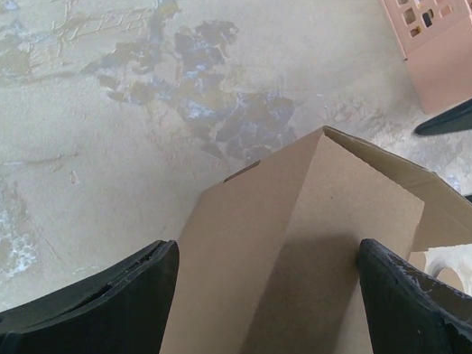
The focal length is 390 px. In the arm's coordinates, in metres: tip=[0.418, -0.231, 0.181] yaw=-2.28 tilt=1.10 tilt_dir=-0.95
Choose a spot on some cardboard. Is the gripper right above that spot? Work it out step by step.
Cardboard: pixel (265, 337)
Spot straight below the gripper: (266, 249)
Offset right in the image ≈ -0.006 m
Offset up in the image ≈ -0.029 m
Image right, in the arm's axes = (cos(yaw), sin(yaw)) = (cos(-2.28), sin(-2.28)) = (-0.651, -0.759)
Image up, in the arm's axes = (-sin(yaw), cos(yaw)) = (0.759, -0.651)
Move = offset right × image right + offset up × image up = -0.006 × (-0.651, -0.759) + (-0.029) × (0.759, -0.651) = (-0.018, 0.023) m
New position = tip + move = (0.418, -0.231) + (-0.018, 0.023) = (0.400, -0.208) m
Length of the move = √((-0.018)² + 0.023²) = 0.029 m
Lined up (within 0.02 m)? 0.029 ≥ 0.02, so no
